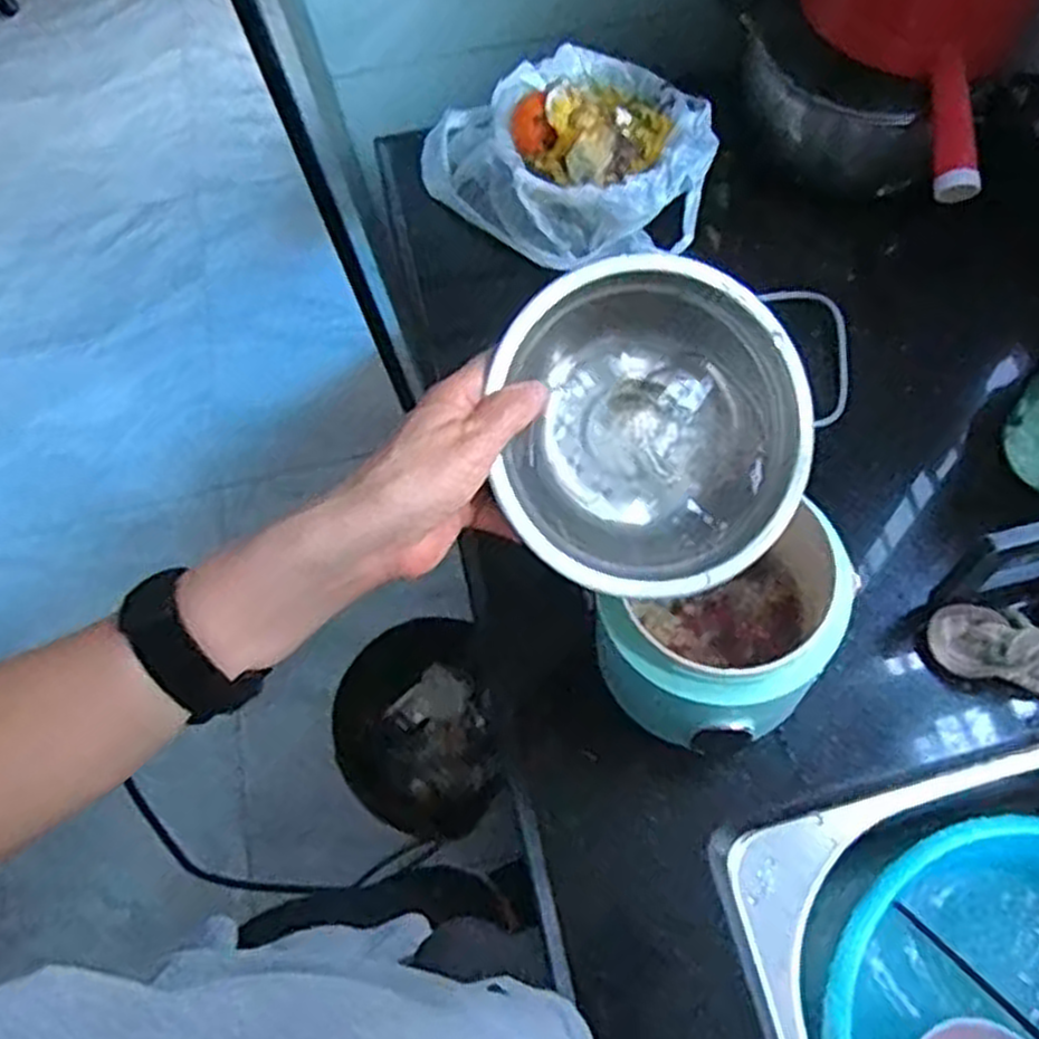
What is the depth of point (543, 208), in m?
0.762
